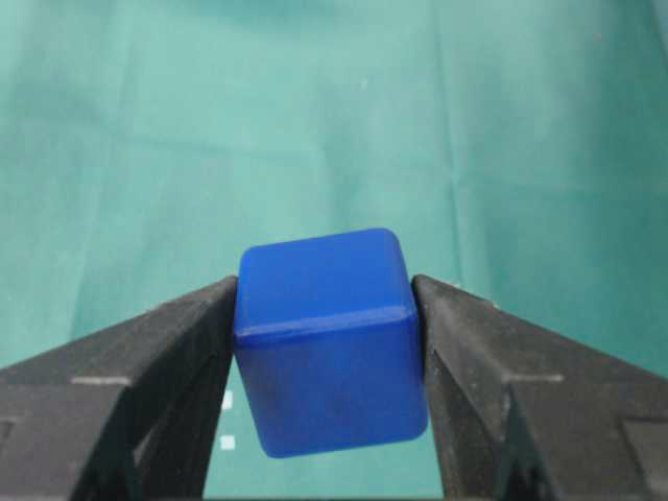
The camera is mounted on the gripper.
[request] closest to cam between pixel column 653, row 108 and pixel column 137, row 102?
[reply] I'd say pixel column 137, row 102.
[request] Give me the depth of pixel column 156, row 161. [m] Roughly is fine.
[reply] Depth: 0.44 metres.
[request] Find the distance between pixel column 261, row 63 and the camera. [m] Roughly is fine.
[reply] About 0.49 metres.
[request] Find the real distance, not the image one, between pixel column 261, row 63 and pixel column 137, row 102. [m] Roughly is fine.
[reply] About 0.09 metres, straight-line.
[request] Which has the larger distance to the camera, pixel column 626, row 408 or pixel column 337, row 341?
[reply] Pixel column 337, row 341 is deeper.
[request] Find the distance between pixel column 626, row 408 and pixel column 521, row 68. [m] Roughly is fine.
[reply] My estimate is 0.50 metres.
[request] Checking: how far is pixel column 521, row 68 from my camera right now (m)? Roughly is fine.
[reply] 0.53 metres.
